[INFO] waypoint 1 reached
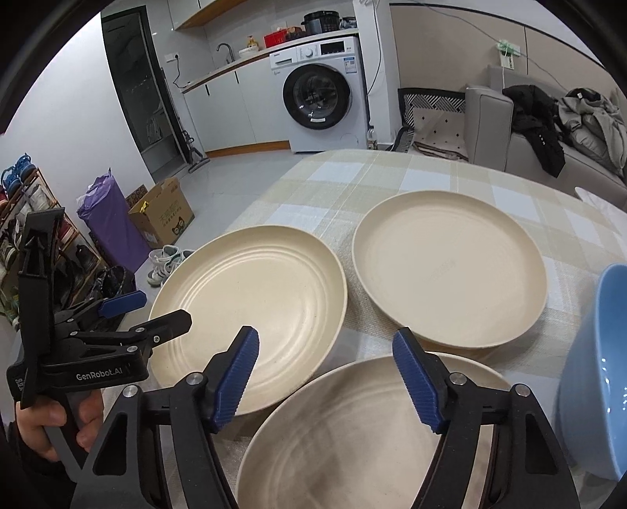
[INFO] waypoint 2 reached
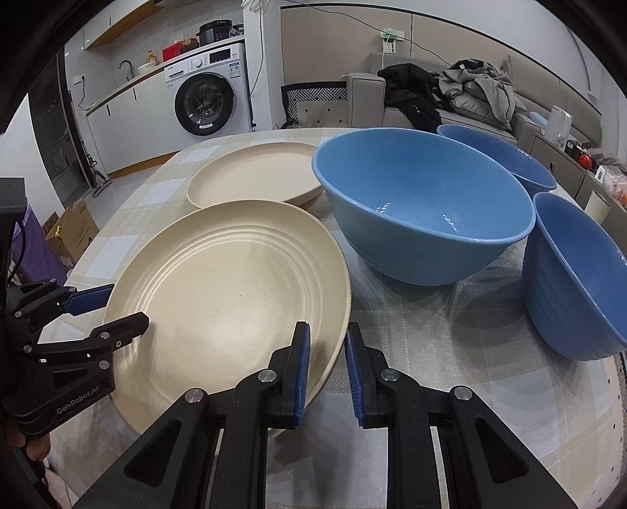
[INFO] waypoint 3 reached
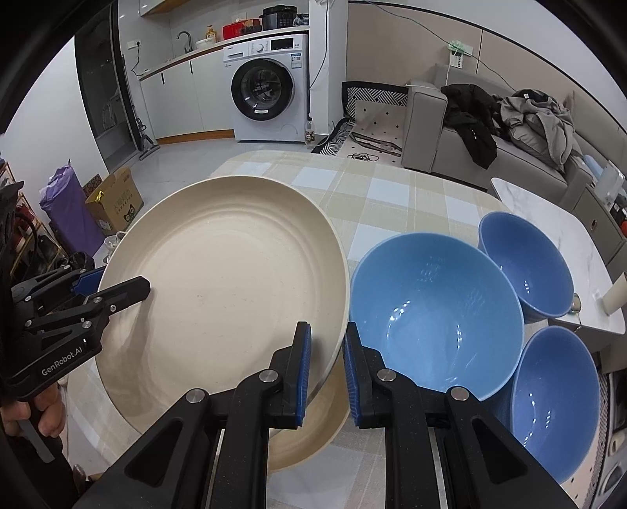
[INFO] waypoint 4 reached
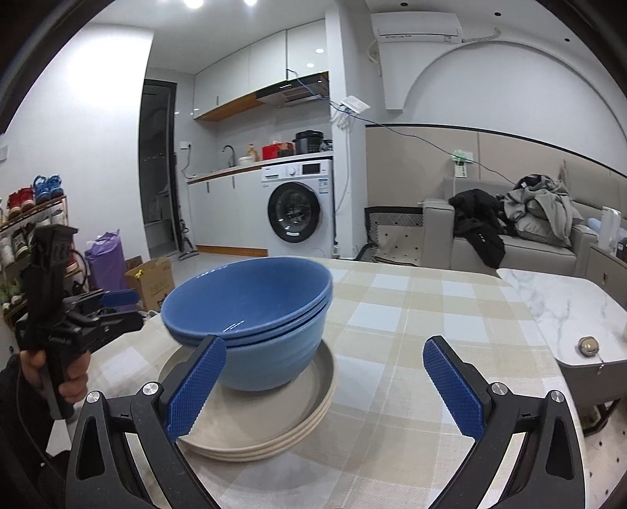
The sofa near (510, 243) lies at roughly 49 in from the camera.
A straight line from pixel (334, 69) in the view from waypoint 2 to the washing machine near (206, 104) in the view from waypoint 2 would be 45 in long.
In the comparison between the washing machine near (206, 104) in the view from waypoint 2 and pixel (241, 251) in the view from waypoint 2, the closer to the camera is pixel (241, 251) in the view from waypoint 2.
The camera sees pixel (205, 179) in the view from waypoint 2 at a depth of 12 in.
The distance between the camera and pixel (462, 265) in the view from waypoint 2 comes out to 5 in.
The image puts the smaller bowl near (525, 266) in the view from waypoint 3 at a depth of 11 in.
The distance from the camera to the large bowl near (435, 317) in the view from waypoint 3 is 10 in.
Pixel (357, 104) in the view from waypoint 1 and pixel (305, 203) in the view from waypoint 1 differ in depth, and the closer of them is pixel (305, 203) in the view from waypoint 1.
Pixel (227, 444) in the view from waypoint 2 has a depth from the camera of 2 in.
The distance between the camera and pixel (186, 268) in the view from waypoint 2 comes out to 7 in.
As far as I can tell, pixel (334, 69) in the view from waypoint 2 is 62 in from the camera.
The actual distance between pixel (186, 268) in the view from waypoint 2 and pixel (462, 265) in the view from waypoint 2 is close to 8 in.
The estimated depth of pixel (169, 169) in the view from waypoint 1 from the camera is 91 in.
